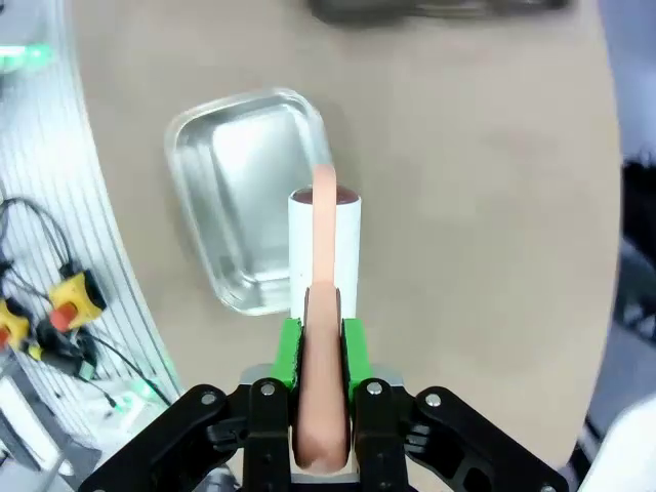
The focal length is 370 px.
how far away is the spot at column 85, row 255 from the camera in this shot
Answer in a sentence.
The spot at column 85, row 255 is at a depth of 53.6 centimeters.
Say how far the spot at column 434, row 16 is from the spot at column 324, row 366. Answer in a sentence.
The segment joining the spot at column 434, row 16 and the spot at column 324, row 366 has a length of 33.6 centimeters.
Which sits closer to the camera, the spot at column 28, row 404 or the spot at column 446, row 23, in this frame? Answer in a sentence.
Comparing the spot at column 28, row 404 and the spot at column 446, row 23, the smaller distance from the camera belongs to the spot at column 446, row 23.
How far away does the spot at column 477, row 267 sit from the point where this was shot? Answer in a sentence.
The depth at the spot at column 477, row 267 is 38.5 centimeters.
